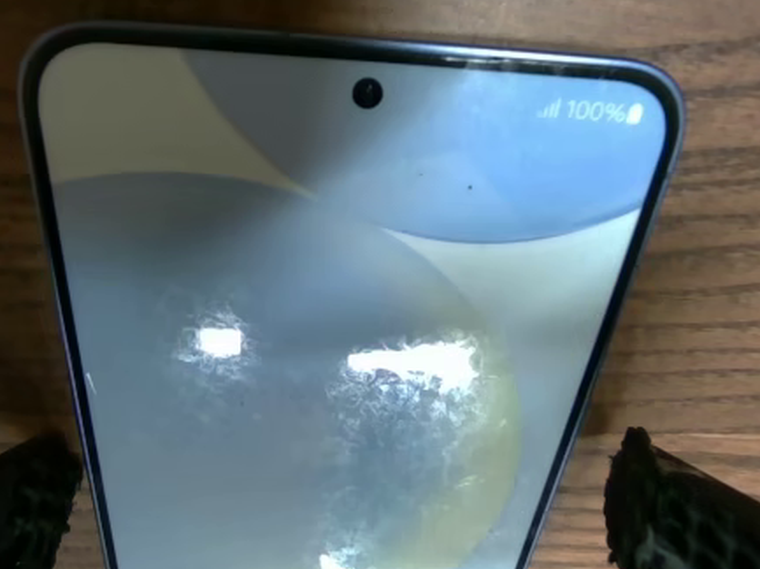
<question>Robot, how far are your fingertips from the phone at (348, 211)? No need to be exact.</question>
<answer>4 cm</answer>
